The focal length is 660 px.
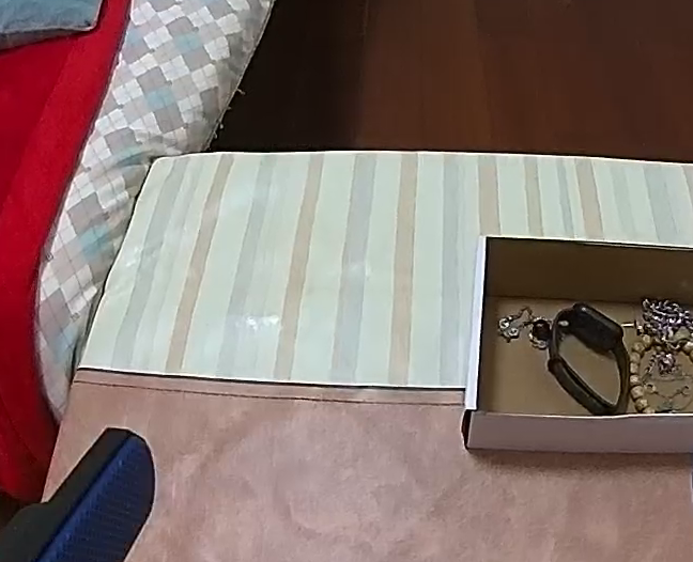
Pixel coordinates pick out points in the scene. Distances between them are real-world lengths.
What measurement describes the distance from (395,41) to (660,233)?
3.247 ft

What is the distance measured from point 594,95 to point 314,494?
1.05m

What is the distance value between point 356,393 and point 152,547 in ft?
0.57

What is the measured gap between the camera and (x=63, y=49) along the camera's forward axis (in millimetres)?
615

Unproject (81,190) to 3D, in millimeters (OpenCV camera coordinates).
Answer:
(-226, -73, 521)

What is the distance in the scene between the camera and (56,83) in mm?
578

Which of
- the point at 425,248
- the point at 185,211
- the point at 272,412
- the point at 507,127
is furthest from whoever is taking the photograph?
the point at 507,127

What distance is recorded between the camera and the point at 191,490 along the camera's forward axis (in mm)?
413

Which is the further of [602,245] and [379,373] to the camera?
[379,373]

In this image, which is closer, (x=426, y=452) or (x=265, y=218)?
(x=426, y=452)

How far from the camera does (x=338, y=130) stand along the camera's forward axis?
119.9cm

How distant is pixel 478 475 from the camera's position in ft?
1.30

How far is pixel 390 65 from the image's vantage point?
1.28 m

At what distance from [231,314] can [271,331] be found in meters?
0.04

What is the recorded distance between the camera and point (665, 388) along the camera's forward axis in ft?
1.33

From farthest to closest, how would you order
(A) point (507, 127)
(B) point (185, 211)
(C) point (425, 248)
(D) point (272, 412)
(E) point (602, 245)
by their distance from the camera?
(A) point (507, 127), (B) point (185, 211), (C) point (425, 248), (D) point (272, 412), (E) point (602, 245)

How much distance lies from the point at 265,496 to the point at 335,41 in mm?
1148

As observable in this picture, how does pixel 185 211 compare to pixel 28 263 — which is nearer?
pixel 28 263

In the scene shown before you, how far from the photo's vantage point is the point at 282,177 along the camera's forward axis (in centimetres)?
55.0

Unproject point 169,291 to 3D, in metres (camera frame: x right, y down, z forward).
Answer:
(-0.139, 0.009, 0.501)

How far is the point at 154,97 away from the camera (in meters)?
0.60

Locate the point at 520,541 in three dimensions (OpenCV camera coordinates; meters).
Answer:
(0.103, 0.161, 0.370)

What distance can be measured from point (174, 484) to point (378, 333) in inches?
6.94
